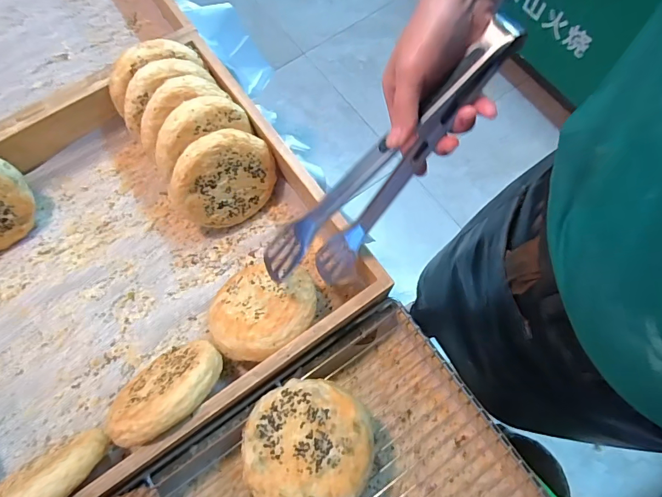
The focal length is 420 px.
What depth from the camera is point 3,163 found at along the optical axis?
1.556 feet

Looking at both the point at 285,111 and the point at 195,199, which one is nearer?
the point at 195,199

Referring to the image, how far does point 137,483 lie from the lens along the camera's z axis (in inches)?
15.56

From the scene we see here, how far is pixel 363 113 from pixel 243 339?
1332 mm

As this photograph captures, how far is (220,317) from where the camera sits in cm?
43.8

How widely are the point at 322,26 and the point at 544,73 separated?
88.5 centimetres

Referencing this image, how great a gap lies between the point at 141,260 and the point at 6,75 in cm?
37.2

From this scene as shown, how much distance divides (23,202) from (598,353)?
609 millimetres

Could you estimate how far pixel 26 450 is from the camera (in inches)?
17.61

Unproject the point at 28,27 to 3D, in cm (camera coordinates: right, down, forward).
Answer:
(-46.9, -34.3, 64.8)

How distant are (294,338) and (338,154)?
118.1cm

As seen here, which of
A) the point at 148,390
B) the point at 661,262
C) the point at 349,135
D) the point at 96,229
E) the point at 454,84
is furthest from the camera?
the point at 349,135

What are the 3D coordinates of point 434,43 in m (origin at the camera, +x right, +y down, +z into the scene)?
(0.071, -0.141, 0.286)

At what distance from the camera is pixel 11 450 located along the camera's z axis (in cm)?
44.6

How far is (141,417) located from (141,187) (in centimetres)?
30.5

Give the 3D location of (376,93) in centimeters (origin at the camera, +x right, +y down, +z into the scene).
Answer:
(17.2, -59.0, 159.1)

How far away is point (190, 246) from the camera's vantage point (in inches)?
20.40

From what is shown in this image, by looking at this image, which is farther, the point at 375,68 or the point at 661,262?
the point at 375,68

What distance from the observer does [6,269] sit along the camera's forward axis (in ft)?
1.687

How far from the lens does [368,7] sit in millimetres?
1734

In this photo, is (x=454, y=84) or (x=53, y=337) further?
(x=53, y=337)

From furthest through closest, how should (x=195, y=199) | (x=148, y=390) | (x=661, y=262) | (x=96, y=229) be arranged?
(x=96, y=229), (x=195, y=199), (x=148, y=390), (x=661, y=262)

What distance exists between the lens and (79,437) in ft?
1.318
